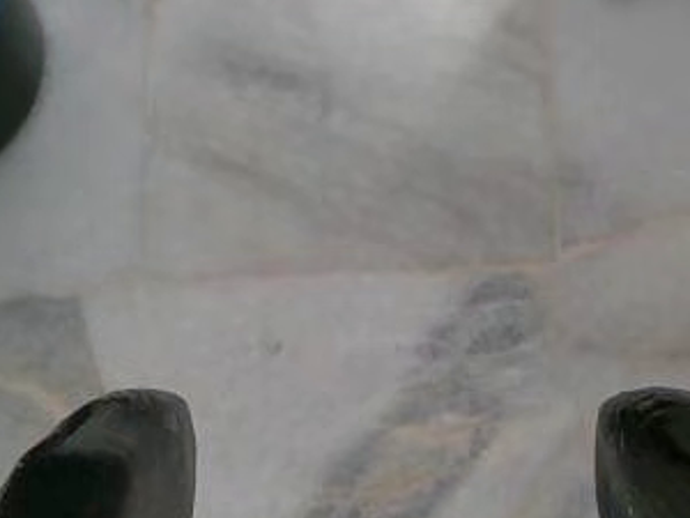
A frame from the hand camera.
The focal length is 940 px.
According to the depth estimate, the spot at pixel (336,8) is 771 millimetres from the camera.
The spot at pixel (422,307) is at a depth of 692 millimetres.
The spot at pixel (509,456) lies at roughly 656 millimetres from the camera.
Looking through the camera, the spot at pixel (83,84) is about 766 millimetres away.
